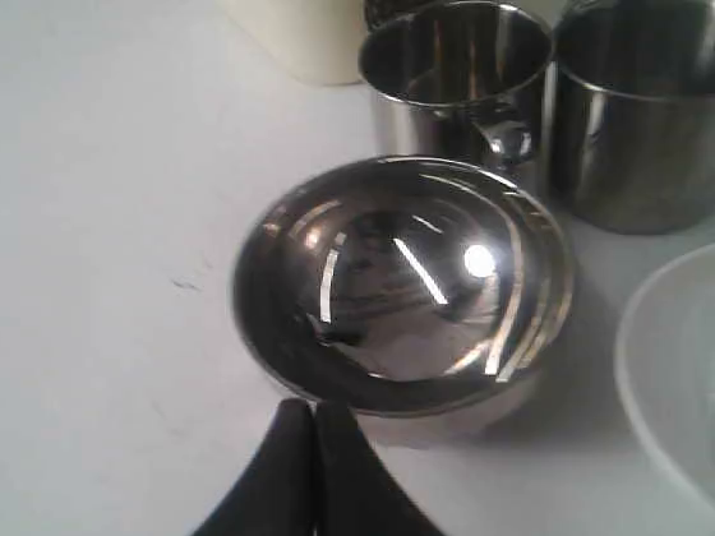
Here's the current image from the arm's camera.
How much does the wrist need to advance for the fingertips to be even with the steel bowl @ (404, 283) (centimeters)? 13.6 cm.
Left of the end effector or right of it, where's the steel bowl @ (404, 283)? Right.
The white plate @ (665, 343) — how far ahead of the fingertips along the approach axis (centimeters)? 11.3 cm.
